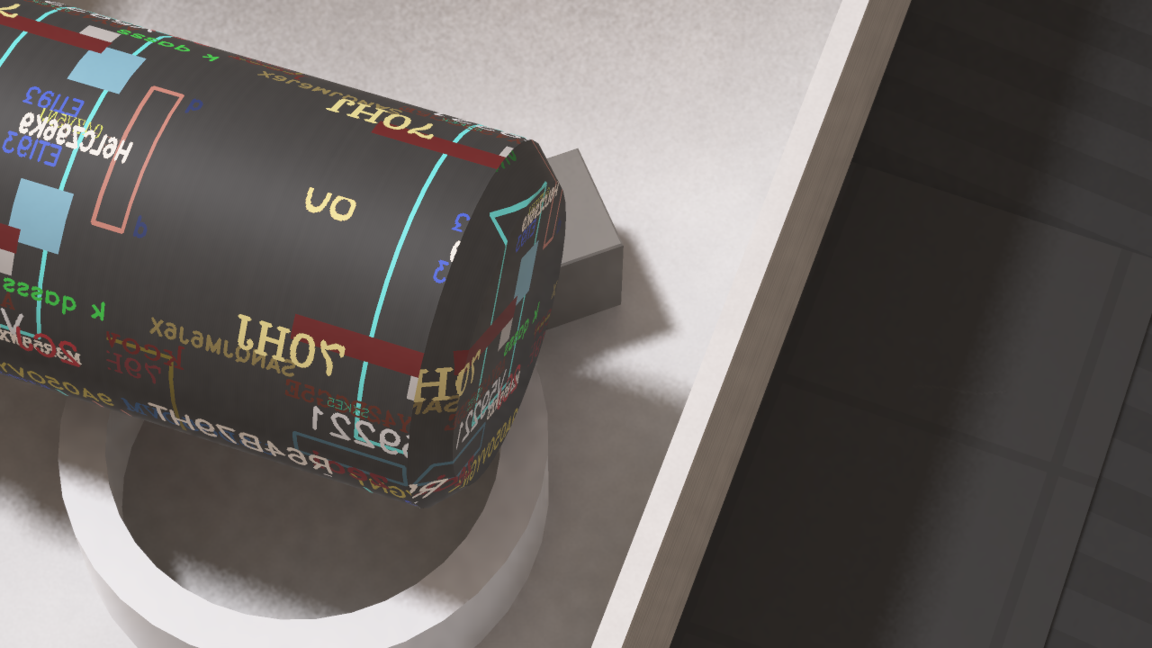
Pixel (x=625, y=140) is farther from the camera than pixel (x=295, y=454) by 102 mm.
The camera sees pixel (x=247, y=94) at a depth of 502 mm.
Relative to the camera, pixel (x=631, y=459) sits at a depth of 569 mm.
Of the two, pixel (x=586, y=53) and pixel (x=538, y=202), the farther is pixel (x=586, y=53).
